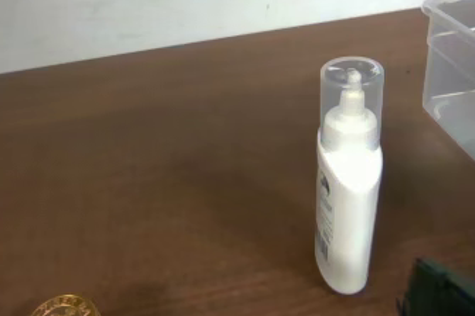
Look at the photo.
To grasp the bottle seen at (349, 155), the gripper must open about 3.0 cm.
